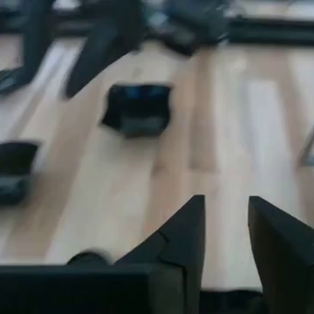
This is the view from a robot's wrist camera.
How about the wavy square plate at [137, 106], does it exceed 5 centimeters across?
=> Yes
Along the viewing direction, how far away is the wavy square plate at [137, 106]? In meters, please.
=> 0.380
